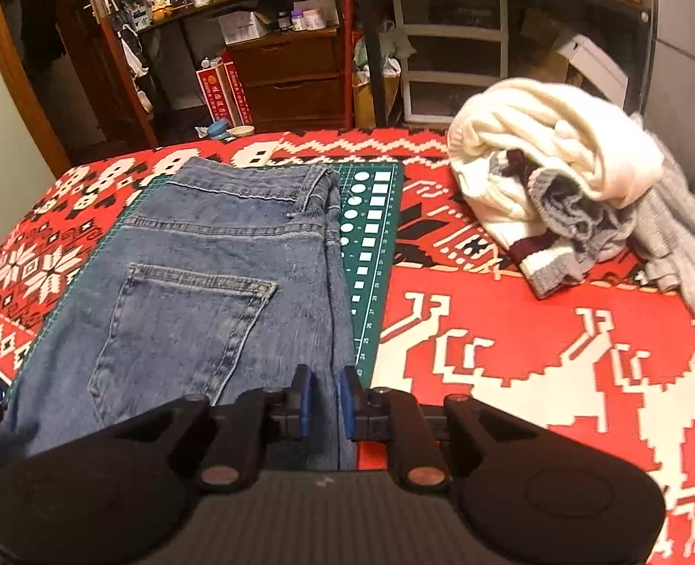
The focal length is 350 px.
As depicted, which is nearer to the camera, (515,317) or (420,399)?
(420,399)

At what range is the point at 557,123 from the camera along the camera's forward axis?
0.186m

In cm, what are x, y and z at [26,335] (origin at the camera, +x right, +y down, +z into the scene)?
(-31.2, 5.1, 23.3)

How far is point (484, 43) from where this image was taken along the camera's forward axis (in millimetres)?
1104

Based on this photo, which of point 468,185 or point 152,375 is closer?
point 152,375

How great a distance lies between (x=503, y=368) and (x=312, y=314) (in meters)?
0.108

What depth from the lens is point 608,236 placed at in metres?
0.195

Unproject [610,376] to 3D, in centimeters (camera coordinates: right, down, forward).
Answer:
(15.4, 5.3, 15.6)

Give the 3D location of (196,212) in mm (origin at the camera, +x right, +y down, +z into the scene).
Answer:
(-113, -54, 245)

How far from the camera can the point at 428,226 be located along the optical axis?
0.256m

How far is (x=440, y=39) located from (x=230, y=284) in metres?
1.443

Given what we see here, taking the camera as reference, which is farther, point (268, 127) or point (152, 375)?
point (268, 127)

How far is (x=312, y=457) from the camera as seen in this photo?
5.12 inches

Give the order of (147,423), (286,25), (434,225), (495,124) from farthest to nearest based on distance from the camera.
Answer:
1. (286,25)
2. (434,225)
3. (495,124)
4. (147,423)

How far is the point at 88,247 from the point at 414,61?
4.648ft

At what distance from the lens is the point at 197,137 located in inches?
66.55

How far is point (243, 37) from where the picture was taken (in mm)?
1176

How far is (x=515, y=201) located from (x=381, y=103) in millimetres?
1081

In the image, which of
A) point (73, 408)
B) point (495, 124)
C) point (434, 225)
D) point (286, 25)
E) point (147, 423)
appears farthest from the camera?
point (286, 25)

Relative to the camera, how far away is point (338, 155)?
34.6 cm

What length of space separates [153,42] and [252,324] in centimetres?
223.5

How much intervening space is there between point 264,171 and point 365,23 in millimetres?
981

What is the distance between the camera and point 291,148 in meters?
0.372
